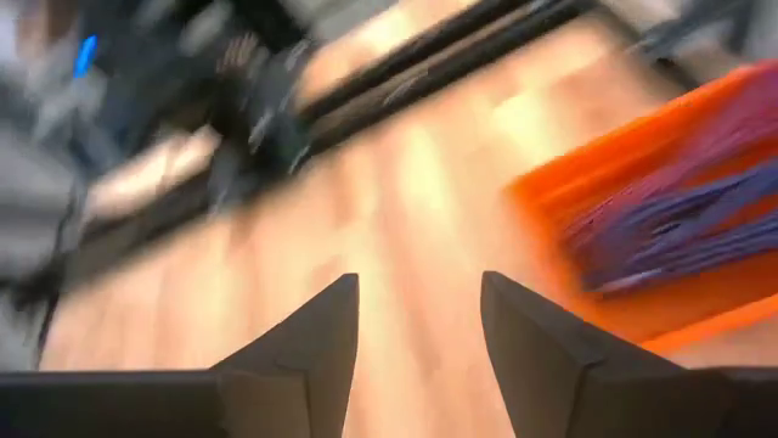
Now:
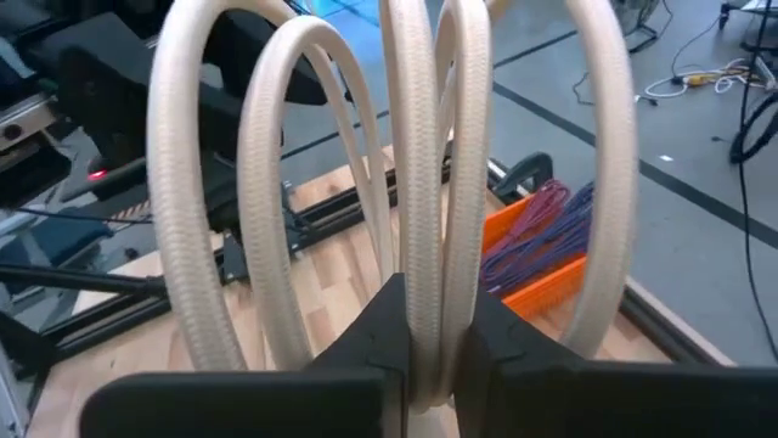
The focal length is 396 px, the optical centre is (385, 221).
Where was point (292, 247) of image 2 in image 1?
[294, 158]
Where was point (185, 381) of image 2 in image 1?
on the gripper
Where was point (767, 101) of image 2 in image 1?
out of view
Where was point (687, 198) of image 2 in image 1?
out of view
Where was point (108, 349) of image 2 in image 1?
[100, 288]
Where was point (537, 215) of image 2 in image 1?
[771, 116]
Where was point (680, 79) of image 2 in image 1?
out of view
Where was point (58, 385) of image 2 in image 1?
[58, 326]
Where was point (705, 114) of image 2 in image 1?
out of view
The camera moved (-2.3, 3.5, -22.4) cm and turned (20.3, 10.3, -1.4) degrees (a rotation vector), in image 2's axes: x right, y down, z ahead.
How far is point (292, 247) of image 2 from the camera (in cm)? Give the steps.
Same point in image 1: (294, 158)
Lens distortion: small
Corrected for the turn = (294, 158) rotated by (-20.3, -10.3, 1.4) degrees = (213, 297)
Parallax in x = 213 − 292 = -79 px
Pixels from centre = 213 − 385 = -172 px
Depth = (focal length × move right − pixels from centre × move ahead) ÷ parallax = (396 × (-2.3) − (-172) × (-22.4)) ÷ (-79) = (-910.8 − 3852.8) ÷ (-79) = -4763.6 ÷ (-79) = 60.3 cm
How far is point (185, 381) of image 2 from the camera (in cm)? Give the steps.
Same point in image 1: it moves with the camera, so can't triangulate
Depth ≈ 3.5 cm
